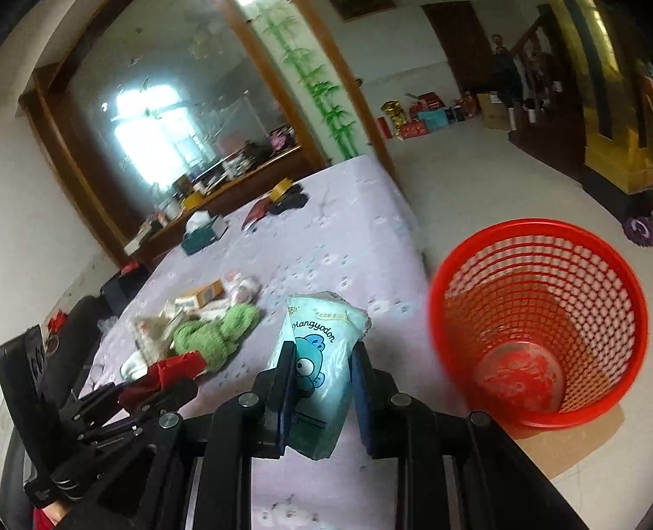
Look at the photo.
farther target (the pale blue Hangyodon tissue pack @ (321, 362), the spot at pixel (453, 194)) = spot at pixel (453, 194)
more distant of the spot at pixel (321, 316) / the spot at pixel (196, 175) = spot at pixel (196, 175)
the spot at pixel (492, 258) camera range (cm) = 24
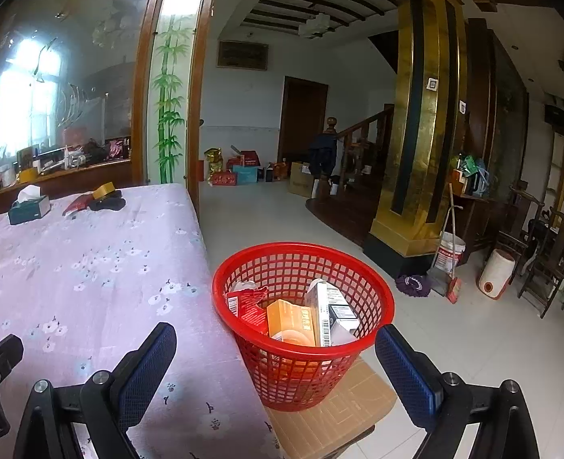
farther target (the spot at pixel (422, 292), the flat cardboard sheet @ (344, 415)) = spot at pixel (422, 292)
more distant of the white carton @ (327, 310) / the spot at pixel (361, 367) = spot at pixel (361, 367)
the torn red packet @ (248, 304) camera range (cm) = 30
